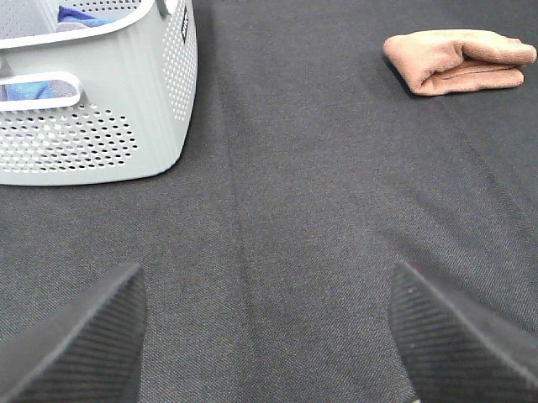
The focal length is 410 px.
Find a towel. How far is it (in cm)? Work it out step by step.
Position in the image: (440, 62)
Edges: (458, 29), (462, 91)
Size in pixels = sqrt((462 - 458)^2 + (91 - 29)^2) = 62 px
Physical size ≈ 7.9 cm
Distance = focal length * physical size / size in pixels = 410 * 7.9 / 62 = 52.2 cm
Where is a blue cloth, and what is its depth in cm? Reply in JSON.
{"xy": [68, 14], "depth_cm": 63.8}
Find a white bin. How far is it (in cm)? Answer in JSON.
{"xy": [118, 128], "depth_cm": 40.1}
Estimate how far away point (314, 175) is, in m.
0.468
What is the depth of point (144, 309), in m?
0.118
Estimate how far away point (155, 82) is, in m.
0.388
